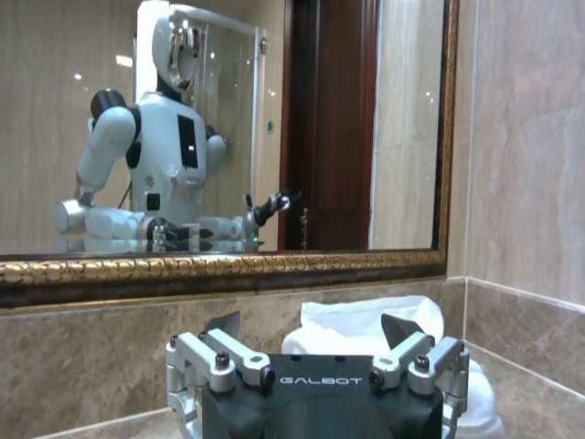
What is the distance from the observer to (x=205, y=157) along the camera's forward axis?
1.017 metres

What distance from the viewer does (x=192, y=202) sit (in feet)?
3.217

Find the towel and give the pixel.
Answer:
(366, 325)

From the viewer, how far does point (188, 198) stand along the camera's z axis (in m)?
0.964

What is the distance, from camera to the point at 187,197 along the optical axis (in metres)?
0.963

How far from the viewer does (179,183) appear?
2.978ft
